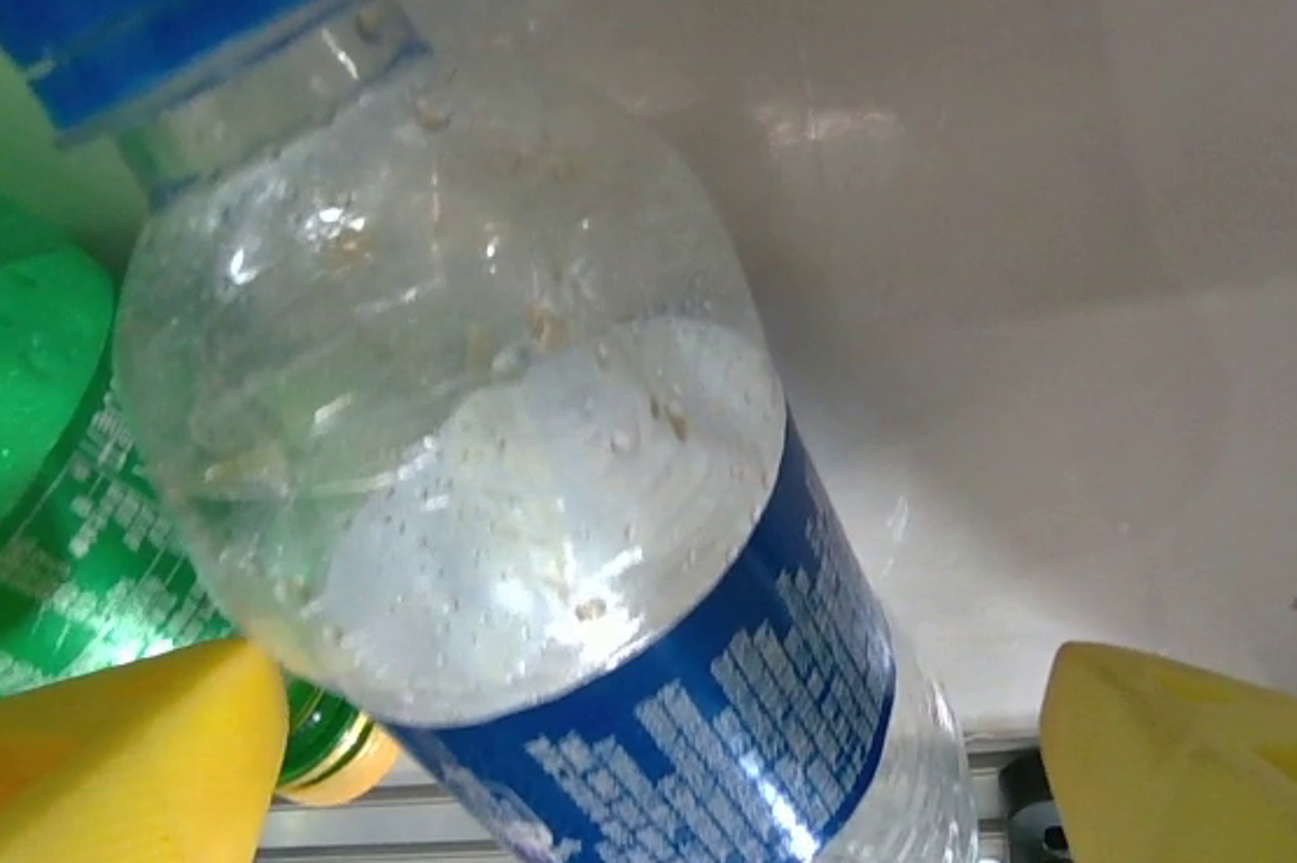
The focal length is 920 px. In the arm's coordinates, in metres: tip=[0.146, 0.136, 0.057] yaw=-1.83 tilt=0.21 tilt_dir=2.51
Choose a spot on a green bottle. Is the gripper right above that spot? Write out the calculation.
Green bottle: at (54, 574)
Spot straight below the gripper: (666, 686)
Offset right in the image ≈ -0.061 m
Offset up in the image ≈ 0.012 m
Image right, in the arm's axes = (cos(yaw), sin(yaw)) = (cos(-1.83), sin(-1.83)) = (-0.256, -0.967)
Image up, in the arm's axes = (-sin(yaw), cos(yaw)) = (0.967, -0.256)
Move = offset right · image right + offset up · image up = -0.061 · (-0.256, -0.967) + 0.012 · (0.967, -0.256) = (0.027, 0.056) m
New position = tip + move = (0.146, 0.136) + (0.027, 0.056) = (0.173, 0.192) m
Length of the move = √(0.027² + 0.056²) = 0.062 m
Lined up (within 0.02 m)? 0.062 ≥ 0.02, so no
